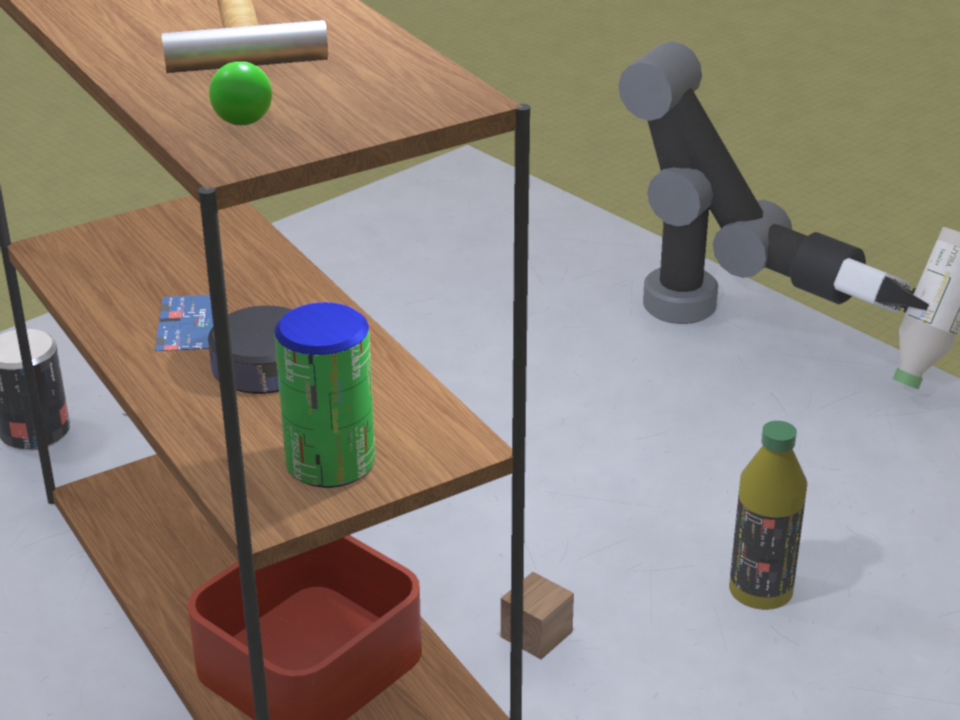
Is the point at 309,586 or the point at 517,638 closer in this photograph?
the point at 517,638

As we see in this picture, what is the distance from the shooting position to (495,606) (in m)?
1.52

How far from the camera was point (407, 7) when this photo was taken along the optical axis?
455.7 centimetres

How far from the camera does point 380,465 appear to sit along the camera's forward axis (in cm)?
121.3

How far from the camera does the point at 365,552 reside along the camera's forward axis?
4.770 feet

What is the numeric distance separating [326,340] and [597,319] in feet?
2.81

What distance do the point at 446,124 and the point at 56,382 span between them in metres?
0.80

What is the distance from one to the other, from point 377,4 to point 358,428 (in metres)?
3.57

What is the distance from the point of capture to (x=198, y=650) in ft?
4.59

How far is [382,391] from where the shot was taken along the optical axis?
4.248 ft

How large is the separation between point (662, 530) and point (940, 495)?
0.29 metres

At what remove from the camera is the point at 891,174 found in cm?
368.7

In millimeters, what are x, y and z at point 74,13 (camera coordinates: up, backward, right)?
(255, -1212, -299)

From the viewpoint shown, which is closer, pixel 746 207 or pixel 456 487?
pixel 456 487

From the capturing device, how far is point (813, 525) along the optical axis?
162.2cm

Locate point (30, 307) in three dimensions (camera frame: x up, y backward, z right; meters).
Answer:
(0.103, -3.218, -0.879)

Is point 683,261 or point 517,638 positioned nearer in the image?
point 517,638
